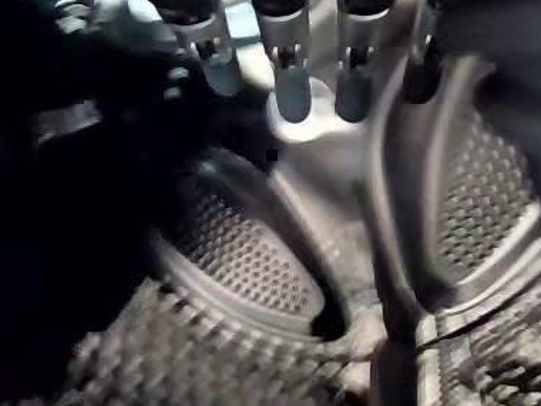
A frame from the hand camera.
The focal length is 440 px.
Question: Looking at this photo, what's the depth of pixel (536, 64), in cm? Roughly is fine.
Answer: Approx. 6cm

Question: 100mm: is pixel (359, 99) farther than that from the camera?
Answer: Yes

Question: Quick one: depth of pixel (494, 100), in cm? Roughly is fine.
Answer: Approx. 6cm

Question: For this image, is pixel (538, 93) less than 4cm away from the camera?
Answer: No

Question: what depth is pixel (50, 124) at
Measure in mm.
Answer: Approx. 120mm

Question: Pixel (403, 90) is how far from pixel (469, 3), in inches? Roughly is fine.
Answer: Approx. 4in

